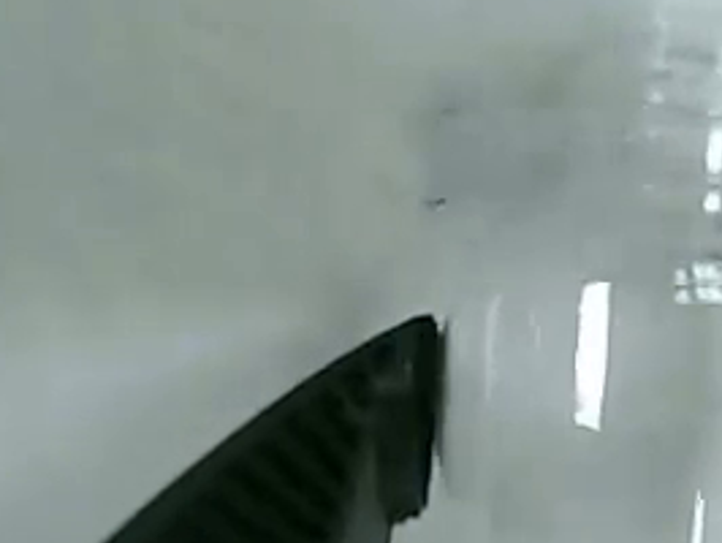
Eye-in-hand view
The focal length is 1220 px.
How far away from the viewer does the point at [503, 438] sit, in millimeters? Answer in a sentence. The point at [503, 438] lies at roughly 137 millimeters from the camera.
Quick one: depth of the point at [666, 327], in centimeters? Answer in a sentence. Looking through the camera, the point at [666, 327] is about 13.3 centimeters away.
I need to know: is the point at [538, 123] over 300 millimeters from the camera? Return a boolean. False
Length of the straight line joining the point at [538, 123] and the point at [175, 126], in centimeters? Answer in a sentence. The actual distance between the point at [538, 123] and the point at [175, 126] is close to 3.7 centimeters.
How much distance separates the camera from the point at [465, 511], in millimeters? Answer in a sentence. The distance from the camera to the point at [465, 511] is 141 millimeters.
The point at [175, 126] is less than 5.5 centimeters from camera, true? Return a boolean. False
